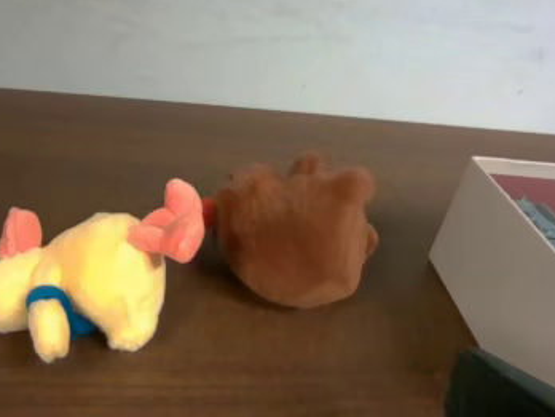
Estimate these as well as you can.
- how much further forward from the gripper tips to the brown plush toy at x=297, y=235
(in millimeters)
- ~211 mm.
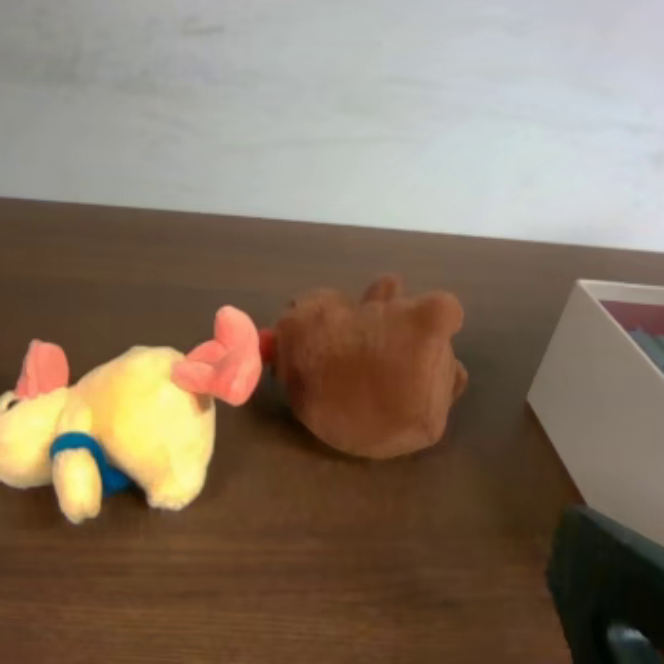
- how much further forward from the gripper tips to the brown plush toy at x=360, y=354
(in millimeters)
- ~217 mm.
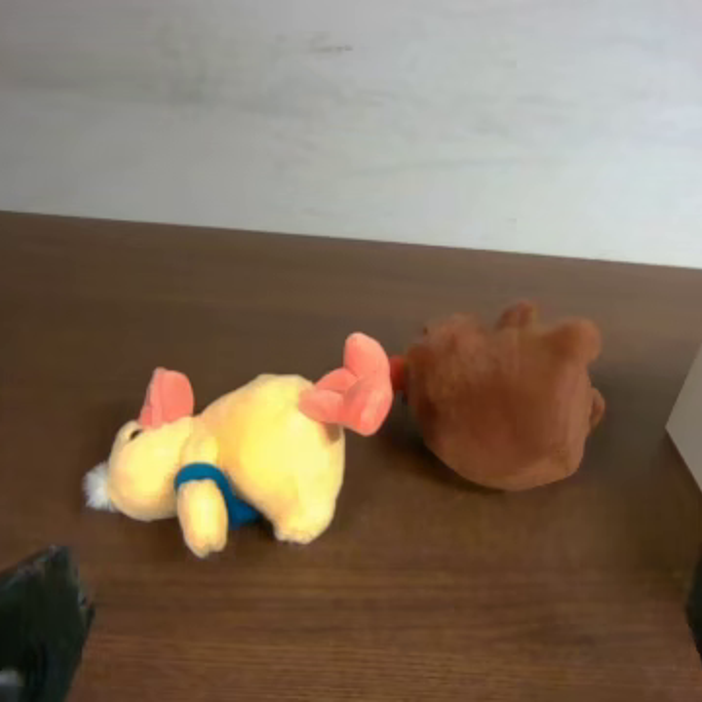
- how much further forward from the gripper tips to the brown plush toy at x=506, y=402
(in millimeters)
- ~211 mm.
